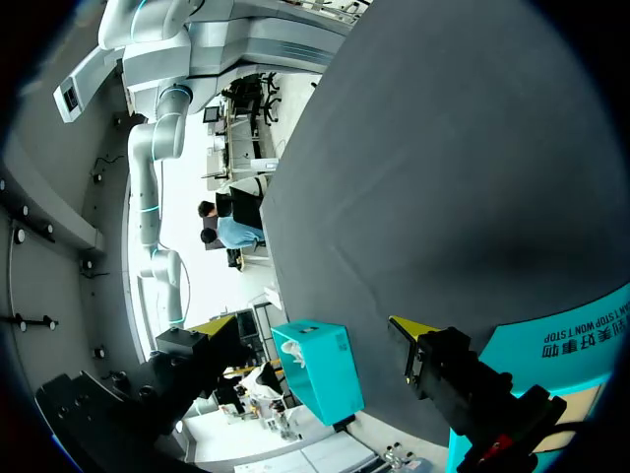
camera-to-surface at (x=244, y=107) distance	301.8 cm
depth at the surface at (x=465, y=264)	23.3 cm
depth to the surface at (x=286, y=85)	254.5 cm
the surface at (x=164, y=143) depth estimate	42.8 cm
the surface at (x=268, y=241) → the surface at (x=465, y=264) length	104.1 cm
